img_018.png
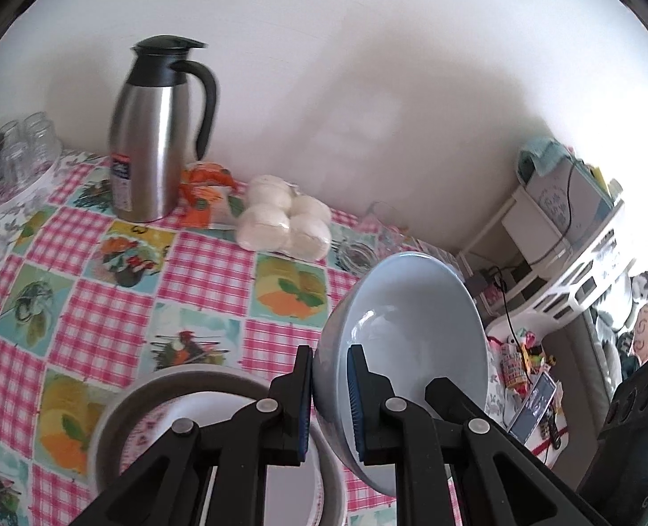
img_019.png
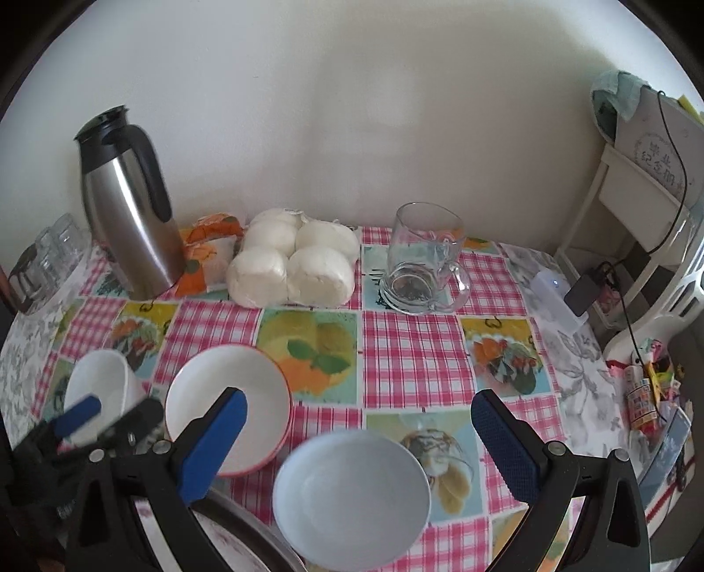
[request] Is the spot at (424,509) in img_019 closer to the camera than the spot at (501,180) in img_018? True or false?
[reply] True
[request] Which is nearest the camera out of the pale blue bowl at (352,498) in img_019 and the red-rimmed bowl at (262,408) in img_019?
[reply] The pale blue bowl
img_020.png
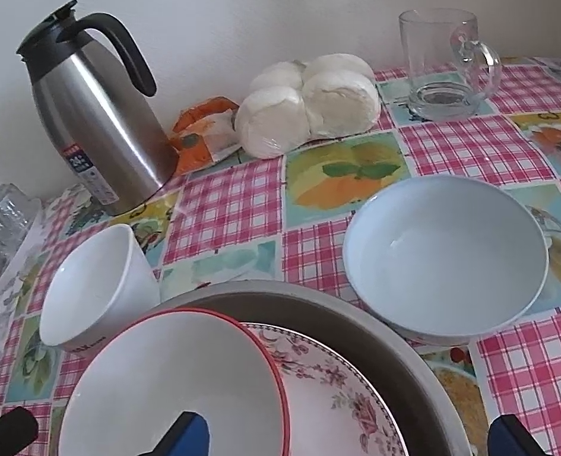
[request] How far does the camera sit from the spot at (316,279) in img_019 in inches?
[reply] 11.1 inches
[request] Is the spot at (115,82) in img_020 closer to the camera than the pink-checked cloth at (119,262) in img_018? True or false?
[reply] False
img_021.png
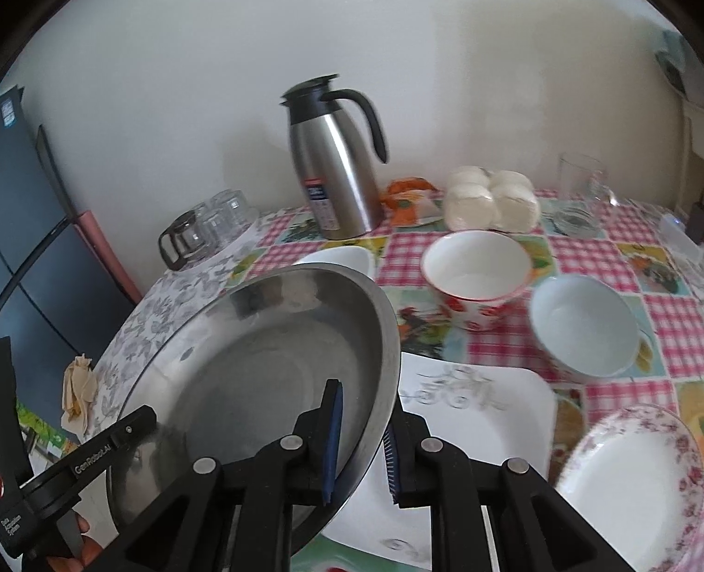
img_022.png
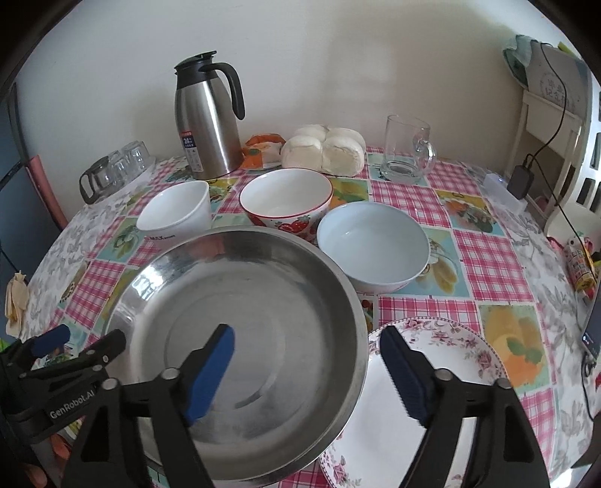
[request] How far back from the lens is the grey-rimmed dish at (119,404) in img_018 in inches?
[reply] 6.2 inches
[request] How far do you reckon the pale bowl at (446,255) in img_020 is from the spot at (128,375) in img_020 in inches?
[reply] 7.6 inches
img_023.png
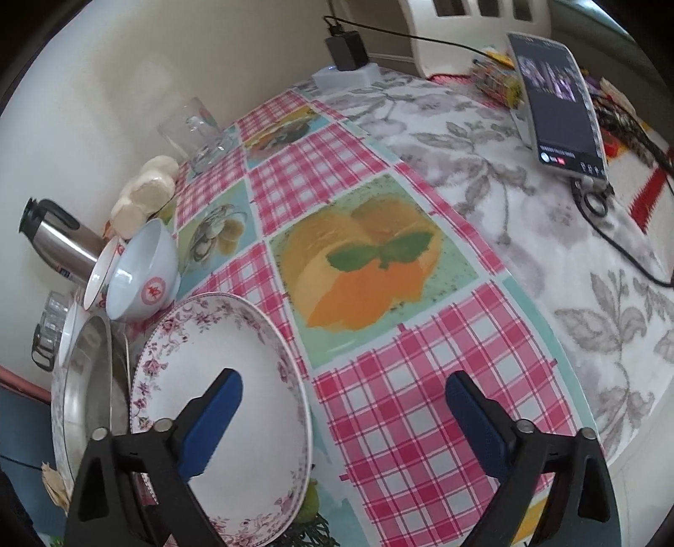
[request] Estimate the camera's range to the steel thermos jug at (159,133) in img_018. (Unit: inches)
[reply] 11.1 inches
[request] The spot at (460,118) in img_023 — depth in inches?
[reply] 7.9 inches
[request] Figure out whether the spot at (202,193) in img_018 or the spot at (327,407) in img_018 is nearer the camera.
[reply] The spot at (327,407) in img_018
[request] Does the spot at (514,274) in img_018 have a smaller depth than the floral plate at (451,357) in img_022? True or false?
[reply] False
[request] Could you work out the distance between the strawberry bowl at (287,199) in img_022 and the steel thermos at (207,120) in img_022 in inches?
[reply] 9.9 inches
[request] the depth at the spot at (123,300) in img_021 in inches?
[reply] 46.6 inches
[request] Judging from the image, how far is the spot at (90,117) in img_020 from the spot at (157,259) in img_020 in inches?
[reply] 7.5 inches
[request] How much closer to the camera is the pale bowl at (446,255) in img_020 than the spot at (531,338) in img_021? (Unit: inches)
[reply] 1.5 inches
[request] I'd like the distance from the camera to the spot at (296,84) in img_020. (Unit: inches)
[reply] 14.6 inches
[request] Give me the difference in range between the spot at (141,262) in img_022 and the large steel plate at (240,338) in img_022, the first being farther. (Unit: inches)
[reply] 4.2 inches
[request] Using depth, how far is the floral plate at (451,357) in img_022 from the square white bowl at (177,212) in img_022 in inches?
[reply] 16.5 inches
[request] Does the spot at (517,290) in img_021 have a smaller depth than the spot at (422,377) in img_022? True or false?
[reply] False
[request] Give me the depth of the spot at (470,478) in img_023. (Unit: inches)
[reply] 3.7 inches
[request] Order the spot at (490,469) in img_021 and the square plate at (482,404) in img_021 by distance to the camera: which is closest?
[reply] The spot at (490,469) in img_021
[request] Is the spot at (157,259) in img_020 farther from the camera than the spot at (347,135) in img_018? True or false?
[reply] False
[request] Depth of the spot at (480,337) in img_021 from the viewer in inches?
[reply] 10.5 inches
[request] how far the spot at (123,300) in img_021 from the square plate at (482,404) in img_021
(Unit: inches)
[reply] 65.7 inches
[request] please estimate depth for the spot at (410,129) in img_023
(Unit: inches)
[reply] 8.4 inches
